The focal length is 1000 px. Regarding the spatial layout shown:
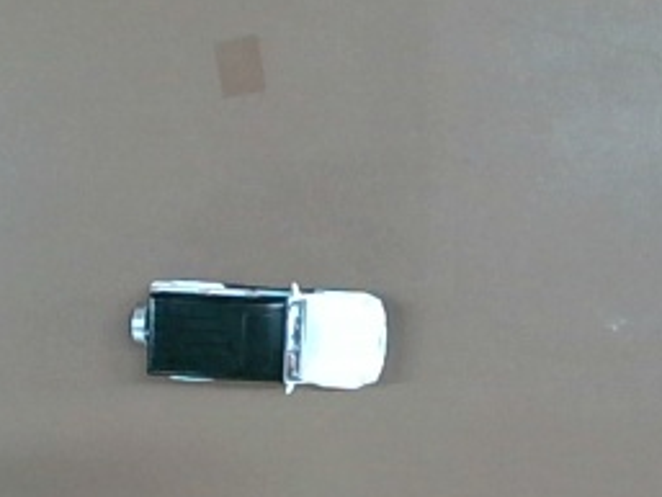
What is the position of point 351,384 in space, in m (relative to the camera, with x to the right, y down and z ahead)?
(0.011, 0.074, 0.536)

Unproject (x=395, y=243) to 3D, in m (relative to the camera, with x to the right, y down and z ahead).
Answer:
(0.035, -0.002, 0.547)

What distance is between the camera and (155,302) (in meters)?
0.514

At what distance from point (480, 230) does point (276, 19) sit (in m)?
0.155

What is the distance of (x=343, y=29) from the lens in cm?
54.8

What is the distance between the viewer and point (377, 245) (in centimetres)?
54.7

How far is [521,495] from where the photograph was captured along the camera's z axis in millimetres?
545

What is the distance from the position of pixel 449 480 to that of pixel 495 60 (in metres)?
0.227

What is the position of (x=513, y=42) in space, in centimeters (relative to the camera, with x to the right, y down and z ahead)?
(9.6, -10.6, 54.6)

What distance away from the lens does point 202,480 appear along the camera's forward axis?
0.547 meters

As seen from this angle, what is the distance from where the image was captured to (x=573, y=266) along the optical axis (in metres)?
0.545

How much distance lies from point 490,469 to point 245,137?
0.225 metres

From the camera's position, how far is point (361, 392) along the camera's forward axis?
1.796 ft

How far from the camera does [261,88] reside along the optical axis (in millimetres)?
548

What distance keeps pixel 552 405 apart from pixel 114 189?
26.7cm

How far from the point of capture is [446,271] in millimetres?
547

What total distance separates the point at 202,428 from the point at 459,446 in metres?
0.143

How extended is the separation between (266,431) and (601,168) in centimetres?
23.0
